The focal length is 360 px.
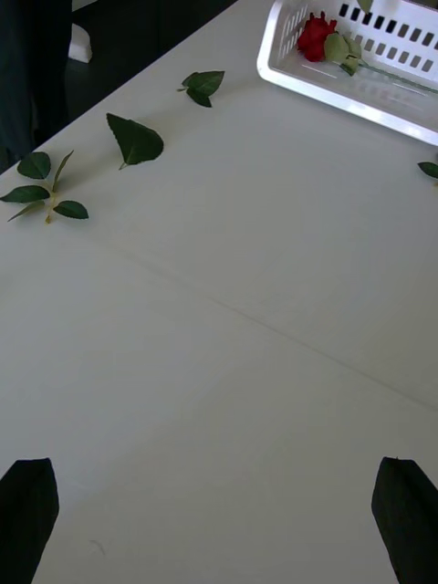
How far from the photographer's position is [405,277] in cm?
45.5

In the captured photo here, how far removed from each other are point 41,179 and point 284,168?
341 millimetres

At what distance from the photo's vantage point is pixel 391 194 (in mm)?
538

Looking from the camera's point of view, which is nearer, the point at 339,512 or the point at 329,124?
the point at 339,512

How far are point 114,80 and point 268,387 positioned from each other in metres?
2.08

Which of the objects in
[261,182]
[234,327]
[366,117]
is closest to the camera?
[234,327]

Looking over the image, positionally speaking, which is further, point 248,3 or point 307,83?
point 248,3

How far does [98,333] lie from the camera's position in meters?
0.36

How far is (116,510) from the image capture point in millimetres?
287

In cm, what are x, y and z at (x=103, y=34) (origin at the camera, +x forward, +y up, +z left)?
(213.9, 156.2, 68.6)

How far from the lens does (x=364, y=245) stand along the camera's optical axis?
0.48m

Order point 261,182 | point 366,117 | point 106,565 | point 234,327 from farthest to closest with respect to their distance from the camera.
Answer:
point 366,117, point 261,182, point 234,327, point 106,565

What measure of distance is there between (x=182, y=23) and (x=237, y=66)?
7.003 ft

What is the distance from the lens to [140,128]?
51.4cm

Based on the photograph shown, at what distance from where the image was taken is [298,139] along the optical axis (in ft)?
1.91

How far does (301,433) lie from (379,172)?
43.1 centimetres

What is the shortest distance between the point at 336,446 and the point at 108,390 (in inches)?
8.71

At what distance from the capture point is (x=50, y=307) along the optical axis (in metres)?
0.37

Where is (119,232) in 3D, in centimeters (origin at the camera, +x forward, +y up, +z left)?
(43.6, 7.3, 11.9)

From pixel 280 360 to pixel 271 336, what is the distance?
2.9cm

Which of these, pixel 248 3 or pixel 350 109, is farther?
pixel 248 3

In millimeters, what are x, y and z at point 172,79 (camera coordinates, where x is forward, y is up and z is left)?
(634, 380, 80)

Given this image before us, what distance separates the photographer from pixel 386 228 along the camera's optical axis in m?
0.50
